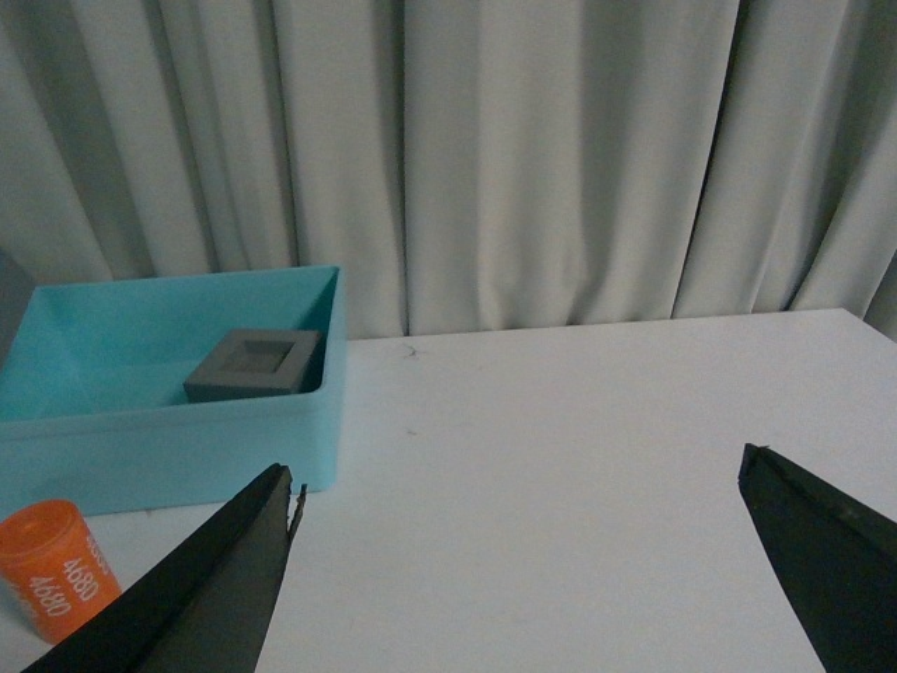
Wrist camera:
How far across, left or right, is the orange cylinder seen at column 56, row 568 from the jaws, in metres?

0.233 to the left

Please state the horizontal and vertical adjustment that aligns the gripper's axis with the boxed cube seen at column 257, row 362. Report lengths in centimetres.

17.5 to the left; 18.6 down

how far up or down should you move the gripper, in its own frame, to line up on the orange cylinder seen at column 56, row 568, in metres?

0.200 down

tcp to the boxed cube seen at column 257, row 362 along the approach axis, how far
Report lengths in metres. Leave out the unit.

0.332

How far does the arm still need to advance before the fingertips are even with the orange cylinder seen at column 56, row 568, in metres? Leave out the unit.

0.132

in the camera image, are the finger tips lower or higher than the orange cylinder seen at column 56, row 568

higher

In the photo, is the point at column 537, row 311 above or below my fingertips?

above

